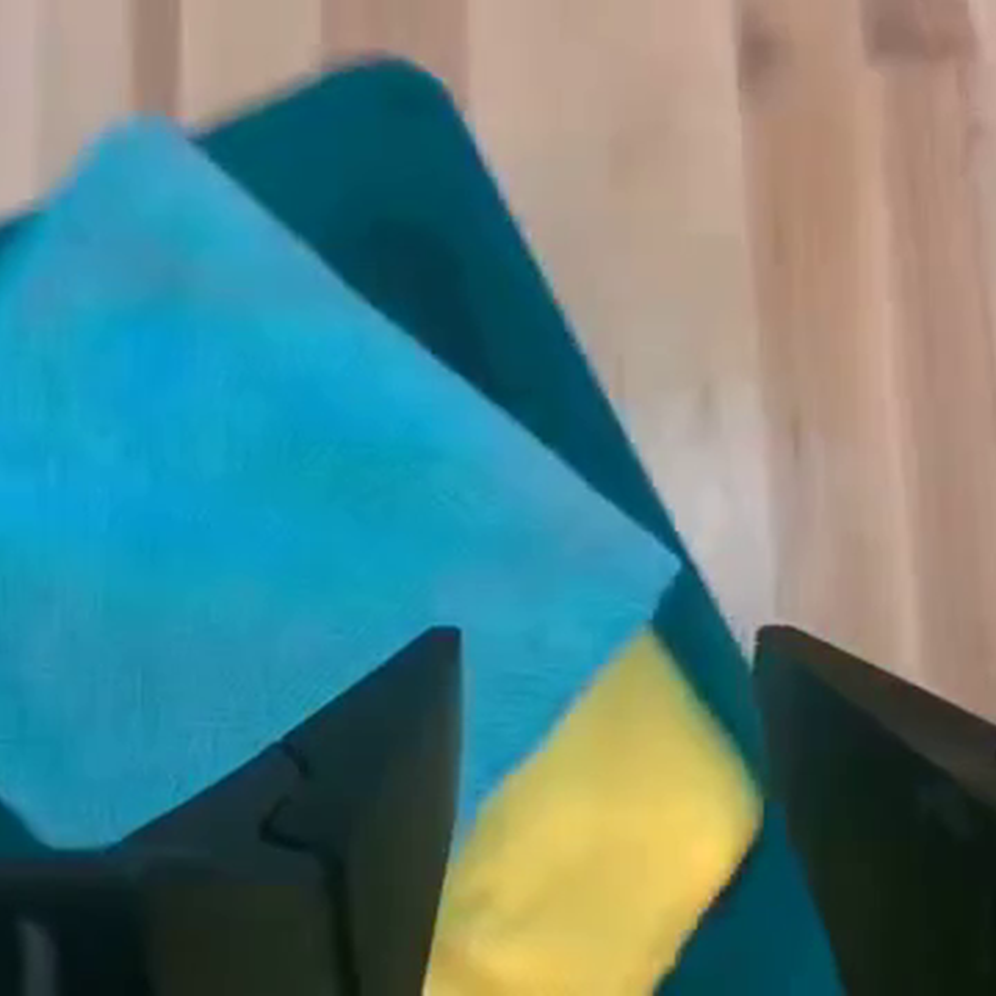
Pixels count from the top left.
how far till the fingertips are even with the sky-blue towel at (x=192, y=527)
Tell me briefly. Answer: Roughly 0.089 m ahead of the tips.
Do you know how far the fingertips are from the yellow towel at (x=590, y=834)? Tell me briefly. Answer: The fingertips are 0.107 m from the yellow towel at (x=590, y=834).
Left or right: which way must the jaws travel to line up with the sky-blue towel at (x=192, y=527)? Tell me briefly. Answer: Left, as far as I can tell.
